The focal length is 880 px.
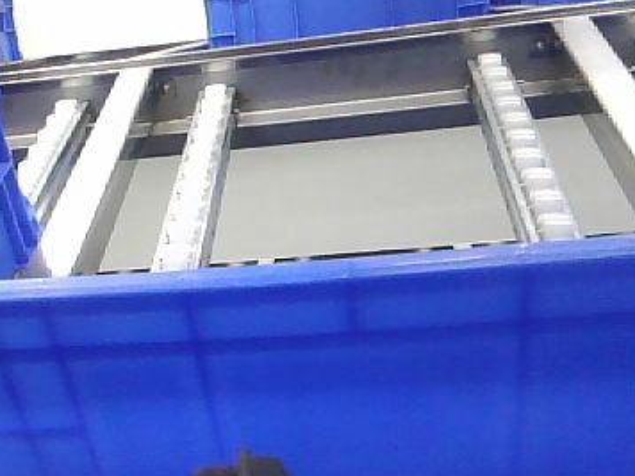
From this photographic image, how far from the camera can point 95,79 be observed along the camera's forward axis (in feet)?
3.373

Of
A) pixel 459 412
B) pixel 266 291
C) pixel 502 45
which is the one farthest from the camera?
pixel 502 45

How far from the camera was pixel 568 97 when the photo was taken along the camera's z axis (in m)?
1.009

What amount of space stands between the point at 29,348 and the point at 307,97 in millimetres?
708

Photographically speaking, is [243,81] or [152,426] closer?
[152,426]

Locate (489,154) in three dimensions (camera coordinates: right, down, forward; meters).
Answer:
(0.164, -0.080, 0.880)

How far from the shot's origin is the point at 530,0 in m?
1.728

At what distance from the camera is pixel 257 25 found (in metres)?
1.408

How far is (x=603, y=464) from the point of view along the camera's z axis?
0.424m

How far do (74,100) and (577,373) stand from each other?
77.1cm

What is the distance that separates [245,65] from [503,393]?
2.322ft

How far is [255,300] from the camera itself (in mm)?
371

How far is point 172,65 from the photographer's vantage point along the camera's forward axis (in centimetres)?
103.3

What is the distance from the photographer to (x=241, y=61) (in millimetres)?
1029

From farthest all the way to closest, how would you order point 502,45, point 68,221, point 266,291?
1. point 502,45
2. point 68,221
3. point 266,291

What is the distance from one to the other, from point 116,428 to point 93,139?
520 mm

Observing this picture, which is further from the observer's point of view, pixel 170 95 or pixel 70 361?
pixel 170 95

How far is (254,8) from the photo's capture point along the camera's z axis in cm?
139.9

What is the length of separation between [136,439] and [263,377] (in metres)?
0.076

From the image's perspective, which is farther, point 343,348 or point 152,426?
point 152,426

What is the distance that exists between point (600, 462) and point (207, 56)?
2.454 ft

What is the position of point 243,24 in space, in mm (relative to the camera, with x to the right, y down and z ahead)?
(-118, -337, 1408)

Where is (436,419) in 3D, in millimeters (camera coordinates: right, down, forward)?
(54, 84, 408)
